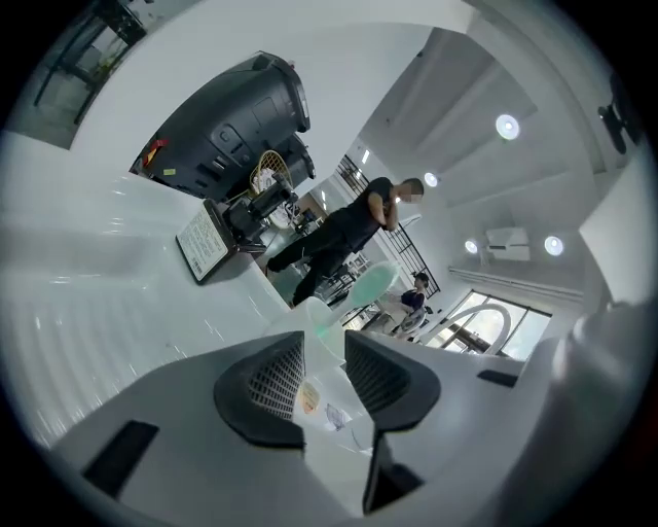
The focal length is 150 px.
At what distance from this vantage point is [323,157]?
109.37 inches

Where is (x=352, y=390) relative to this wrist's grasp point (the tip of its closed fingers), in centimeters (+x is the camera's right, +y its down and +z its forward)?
(3.4, 16.9, 10.5)

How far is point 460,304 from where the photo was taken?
4.670m

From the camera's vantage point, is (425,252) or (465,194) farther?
(425,252)

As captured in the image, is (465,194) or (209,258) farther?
(465,194)

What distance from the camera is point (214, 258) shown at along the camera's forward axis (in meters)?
0.126

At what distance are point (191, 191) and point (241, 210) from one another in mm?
998

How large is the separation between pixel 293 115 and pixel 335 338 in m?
1.178

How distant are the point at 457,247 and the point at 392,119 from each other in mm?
5799

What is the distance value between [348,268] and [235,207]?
4.508 meters

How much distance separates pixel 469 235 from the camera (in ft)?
15.546

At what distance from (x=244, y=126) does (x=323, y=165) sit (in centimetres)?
280.1

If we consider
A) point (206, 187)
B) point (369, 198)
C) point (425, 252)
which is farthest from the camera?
point (425, 252)

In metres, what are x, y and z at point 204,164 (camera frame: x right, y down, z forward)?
(-0.675, -0.522, 0.638)

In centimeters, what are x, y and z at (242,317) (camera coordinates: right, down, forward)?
(-9.6, 6.6, 15.7)

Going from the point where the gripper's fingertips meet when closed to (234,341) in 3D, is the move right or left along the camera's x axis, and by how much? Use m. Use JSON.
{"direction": "left", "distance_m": 0.100}

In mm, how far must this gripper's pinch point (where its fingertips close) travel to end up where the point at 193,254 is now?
153

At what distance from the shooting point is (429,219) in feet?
19.290

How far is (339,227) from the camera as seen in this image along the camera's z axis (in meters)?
1.181

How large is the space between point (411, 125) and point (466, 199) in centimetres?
328.6

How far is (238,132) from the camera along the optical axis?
628 mm

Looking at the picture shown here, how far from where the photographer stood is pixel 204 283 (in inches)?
5.31

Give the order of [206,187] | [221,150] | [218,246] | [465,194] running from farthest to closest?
1. [465,194]
2. [206,187]
3. [221,150]
4. [218,246]

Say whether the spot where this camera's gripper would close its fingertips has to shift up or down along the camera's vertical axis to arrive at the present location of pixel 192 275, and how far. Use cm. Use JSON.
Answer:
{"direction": "up", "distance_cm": 3.7}

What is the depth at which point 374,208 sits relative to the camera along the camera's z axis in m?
1.116

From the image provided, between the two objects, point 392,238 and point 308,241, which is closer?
point 308,241

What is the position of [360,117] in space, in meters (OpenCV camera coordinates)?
(0.596, -2.556, 2.199)
